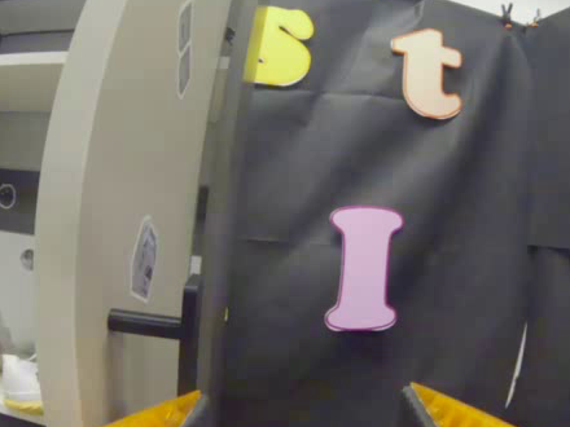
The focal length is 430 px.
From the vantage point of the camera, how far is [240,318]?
2.962 feet

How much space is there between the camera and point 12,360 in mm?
371

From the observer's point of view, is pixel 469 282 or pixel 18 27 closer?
pixel 18 27

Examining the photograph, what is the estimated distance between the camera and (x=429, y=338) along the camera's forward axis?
35.92 inches

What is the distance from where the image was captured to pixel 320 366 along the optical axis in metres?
0.905

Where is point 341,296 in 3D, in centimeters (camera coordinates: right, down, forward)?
(12.8, 21.5, 92.0)

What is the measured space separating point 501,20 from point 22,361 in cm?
135.5

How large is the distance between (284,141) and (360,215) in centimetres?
25.9

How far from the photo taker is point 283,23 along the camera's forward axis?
3.100 ft

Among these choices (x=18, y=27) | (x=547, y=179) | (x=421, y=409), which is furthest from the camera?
(x=547, y=179)

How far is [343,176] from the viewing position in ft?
3.088

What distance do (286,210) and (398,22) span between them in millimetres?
644

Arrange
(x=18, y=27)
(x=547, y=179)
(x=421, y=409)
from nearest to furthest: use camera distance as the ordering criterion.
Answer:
(x=421, y=409) → (x=18, y=27) → (x=547, y=179)

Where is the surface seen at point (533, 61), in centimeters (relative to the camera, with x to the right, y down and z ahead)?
(65.8, -47.3, 89.8)

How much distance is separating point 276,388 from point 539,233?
0.754 meters

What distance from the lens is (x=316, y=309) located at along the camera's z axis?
915mm

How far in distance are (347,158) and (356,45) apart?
1.117ft

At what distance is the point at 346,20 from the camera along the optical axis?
964 mm

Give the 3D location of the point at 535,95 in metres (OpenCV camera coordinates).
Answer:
(0.643, -0.357, 0.892)

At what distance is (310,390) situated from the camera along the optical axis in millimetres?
900

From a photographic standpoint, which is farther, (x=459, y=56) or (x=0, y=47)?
(x=459, y=56)

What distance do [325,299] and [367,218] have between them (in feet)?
0.757

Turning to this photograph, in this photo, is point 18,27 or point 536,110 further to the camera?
point 536,110
